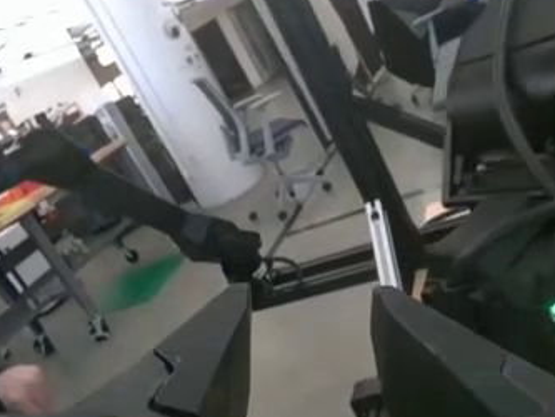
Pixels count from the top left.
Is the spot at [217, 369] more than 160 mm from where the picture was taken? nope
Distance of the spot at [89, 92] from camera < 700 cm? yep
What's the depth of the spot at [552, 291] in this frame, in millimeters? 238
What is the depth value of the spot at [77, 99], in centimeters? 446.1
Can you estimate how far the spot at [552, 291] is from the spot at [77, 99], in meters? 4.681
